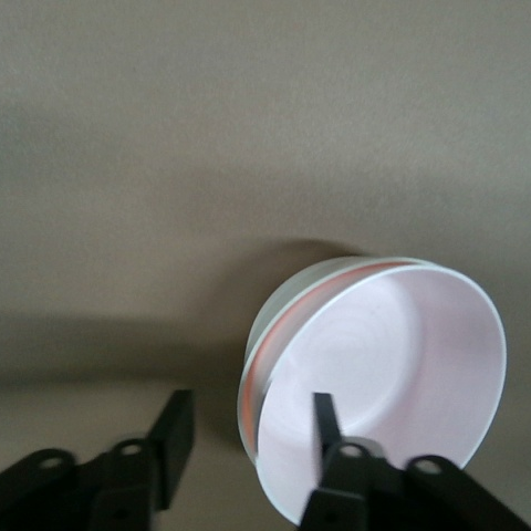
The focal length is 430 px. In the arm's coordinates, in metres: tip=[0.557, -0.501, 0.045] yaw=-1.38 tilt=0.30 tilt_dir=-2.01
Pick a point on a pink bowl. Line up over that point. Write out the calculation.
Pink bowl: at (397, 354)
Spot straight below the gripper: (252, 432)
Error right in the image ≈ 0.079 m
Error up in the image ≈ 0.006 m
Image right, in the arm's axes = (cos(yaw), sin(yaw)) = (cos(-1.38), sin(-1.38)) = (0.190, -0.982)
Image up, in the arm's axes = (-sin(yaw), cos(yaw)) = (0.982, 0.190)
Move = error right × image right + error up × image up = 0.079 × (0.190, -0.982) + 0.006 × (0.982, 0.190) = (0.021, -0.076) m
Target = tip + move = (0.557, -0.501) + (0.021, -0.076) = (0.578, -0.577) m
Length of the move = √(0.021² + (-0.076)²) = 0.079 m
Lined up to begin with (within 0.02 m)? 0.079 ≥ 0.02, so no
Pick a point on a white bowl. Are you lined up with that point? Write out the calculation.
White bowl: at (251, 358)
Spot straight below the gripper: (252, 432)
Error right in the image ≈ 0.002 m
Error up in the image ≈ 0.028 m
Image right, in the arm's axes = (cos(yaw), sin(yaw)) = (cos(-1.38), sin(-1.38)) = (0.190, -0.982)
Image up, in the arm's axes = (-sin(yaw), cos(yaw)) = (0.982, 0.190)
Move = error right × image right + error up × image up = 0.002 × (0.190, -0.982) + 0.028 × (0.982, 0.190) = (0.028, 0.003) m
Target = tip + move = (0.557, -0.501) + (0.028, 0.003) = (0.585, -0.498) m
Length of the move = √(0.028² + 0.003²) = 0.028 m
Lined up (within 0.02 m)? 0.028 ≥ 0.02, so no
